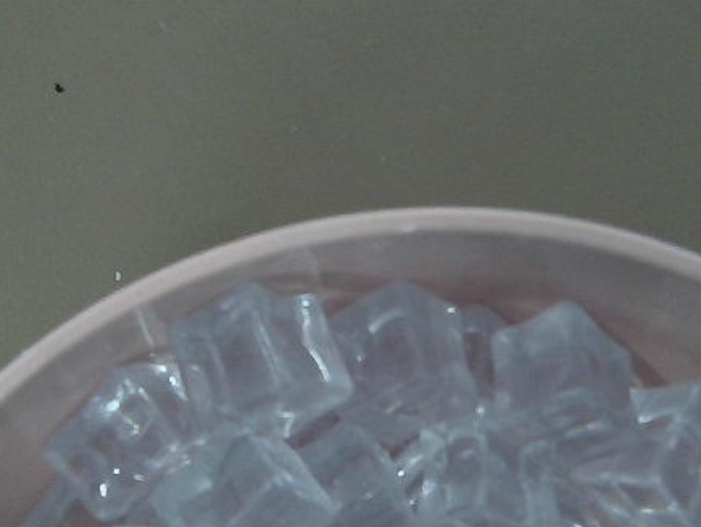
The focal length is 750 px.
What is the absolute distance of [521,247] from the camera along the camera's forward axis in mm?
116

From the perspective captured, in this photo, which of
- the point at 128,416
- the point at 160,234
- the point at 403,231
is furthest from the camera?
the point at 160,234

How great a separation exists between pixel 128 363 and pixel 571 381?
3.41 inches

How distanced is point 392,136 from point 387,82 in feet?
0.048

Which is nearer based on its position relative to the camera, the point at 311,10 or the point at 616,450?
the point at 616,450

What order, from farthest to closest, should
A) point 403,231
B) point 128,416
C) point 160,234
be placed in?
point 160,234
point 128,416
point 403,231

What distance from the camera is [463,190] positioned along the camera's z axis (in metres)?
0.211

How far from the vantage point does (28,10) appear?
0.211 metres

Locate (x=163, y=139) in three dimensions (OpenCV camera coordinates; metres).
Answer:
(-0.052, -0.034, 0.210)

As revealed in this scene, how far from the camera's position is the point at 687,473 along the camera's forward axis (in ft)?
0.487

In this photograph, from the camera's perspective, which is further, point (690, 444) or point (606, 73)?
point (606, 73)

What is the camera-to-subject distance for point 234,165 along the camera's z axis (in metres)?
0.210

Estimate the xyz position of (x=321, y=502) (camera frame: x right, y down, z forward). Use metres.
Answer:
(-0.006, 0.047, 0.146)

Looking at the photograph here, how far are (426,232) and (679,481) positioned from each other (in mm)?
82

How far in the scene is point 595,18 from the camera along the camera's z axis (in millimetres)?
214

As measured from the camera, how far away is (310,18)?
212mm

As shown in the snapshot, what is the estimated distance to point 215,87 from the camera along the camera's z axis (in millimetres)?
211

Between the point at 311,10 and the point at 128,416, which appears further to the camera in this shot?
the point at 311,10

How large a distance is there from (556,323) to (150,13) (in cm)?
14.0

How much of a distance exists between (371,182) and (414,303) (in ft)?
0.227

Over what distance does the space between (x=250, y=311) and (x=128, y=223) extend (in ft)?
0.296

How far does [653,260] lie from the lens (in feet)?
0.362

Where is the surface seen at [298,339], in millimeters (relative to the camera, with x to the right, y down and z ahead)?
(-10, 14, 140)
